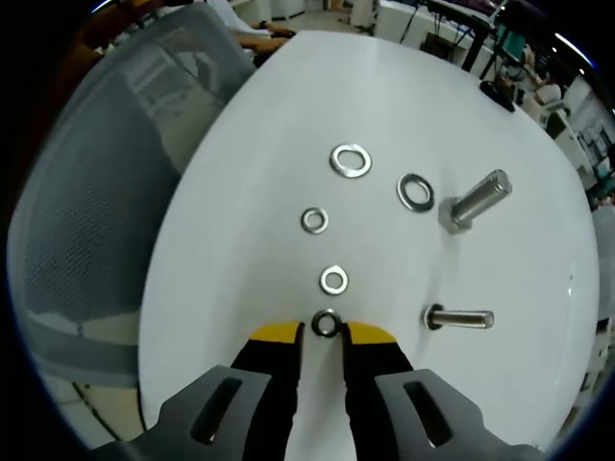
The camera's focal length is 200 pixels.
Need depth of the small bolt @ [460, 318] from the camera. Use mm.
87 millimeters
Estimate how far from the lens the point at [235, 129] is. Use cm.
17.7 centimeters
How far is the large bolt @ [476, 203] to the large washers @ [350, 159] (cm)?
10.7 centimeters
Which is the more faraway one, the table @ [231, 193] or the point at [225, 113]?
the point at [225, 113]
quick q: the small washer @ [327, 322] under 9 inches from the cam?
yes
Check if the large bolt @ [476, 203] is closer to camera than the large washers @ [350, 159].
yes
